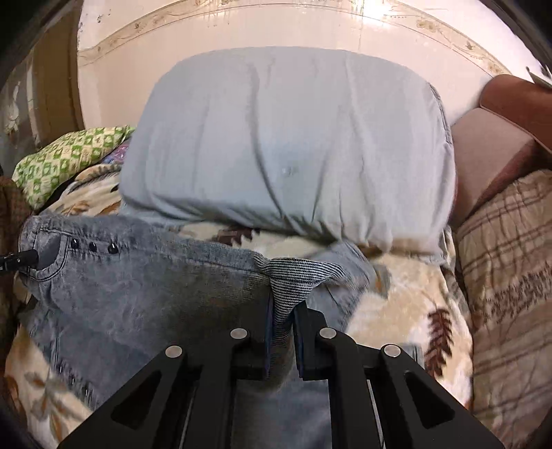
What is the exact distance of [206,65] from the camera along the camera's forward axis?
11.82 inches

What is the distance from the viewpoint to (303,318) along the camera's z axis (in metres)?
0.085

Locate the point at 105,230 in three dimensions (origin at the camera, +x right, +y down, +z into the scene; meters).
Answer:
(-0.179, -0.006, 0.165)

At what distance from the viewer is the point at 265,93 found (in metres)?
0.279

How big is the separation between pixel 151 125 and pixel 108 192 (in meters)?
0.231

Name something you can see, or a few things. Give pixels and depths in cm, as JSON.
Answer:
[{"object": "pillow", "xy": [293, 145], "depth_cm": 27.6}, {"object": "leaf-print blanket", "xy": [407, 294], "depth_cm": 27.5}]

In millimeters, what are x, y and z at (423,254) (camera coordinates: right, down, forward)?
(258, 32, 317)

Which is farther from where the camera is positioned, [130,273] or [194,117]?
[194,117]

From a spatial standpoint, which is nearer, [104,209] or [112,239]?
[112,239]

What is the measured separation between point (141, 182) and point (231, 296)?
0.292 meters

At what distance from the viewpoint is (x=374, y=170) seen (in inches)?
10.36

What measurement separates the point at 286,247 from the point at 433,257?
278 millimetres

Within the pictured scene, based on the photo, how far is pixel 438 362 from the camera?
194mm

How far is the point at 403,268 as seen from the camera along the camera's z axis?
311mm

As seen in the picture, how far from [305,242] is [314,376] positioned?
0.278m

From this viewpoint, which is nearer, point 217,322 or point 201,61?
point 217,322

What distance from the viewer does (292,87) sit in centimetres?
27.5

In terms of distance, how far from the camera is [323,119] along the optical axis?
270 millimetres
